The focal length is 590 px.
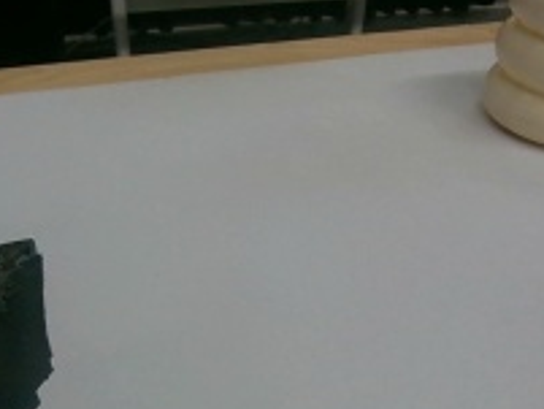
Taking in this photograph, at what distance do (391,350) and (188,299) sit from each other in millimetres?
88

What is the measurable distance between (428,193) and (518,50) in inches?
4.60

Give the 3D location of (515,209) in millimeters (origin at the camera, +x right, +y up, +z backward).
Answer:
(133, -3, -319)

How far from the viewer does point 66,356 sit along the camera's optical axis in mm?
223

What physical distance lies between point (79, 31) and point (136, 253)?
1.771m

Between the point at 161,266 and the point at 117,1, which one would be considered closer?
the point at 161,266

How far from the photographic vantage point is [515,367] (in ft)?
0.751

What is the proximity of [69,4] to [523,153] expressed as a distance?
68.08 inches

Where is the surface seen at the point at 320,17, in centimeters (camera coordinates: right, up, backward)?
(16.3, 61.9, -200.0)

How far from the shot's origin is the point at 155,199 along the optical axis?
313 mm

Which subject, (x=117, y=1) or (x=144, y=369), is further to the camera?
(x=117, y=1)

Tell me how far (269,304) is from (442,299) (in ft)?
0.255

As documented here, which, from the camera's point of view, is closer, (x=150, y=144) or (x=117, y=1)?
(x=150, y=144)

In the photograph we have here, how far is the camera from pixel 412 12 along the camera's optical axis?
2.303 meters

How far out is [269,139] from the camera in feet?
1.212

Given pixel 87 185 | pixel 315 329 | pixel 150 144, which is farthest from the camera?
pixel 150 144

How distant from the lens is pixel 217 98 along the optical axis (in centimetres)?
41.4

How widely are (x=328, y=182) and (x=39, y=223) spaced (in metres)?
0.154

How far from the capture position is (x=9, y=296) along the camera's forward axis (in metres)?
0.077

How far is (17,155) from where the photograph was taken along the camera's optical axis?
0.341m

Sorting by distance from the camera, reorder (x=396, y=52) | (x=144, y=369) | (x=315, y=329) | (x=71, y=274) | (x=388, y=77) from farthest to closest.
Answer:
(x=396, y=52) > (x=388, y=77) > (x=71, y=274) > (x=315, y=329) > (x=144, y=369)

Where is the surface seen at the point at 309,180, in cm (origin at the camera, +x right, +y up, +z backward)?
(2.2, 1.3, -33.5)

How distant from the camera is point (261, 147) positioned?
1.183 feet
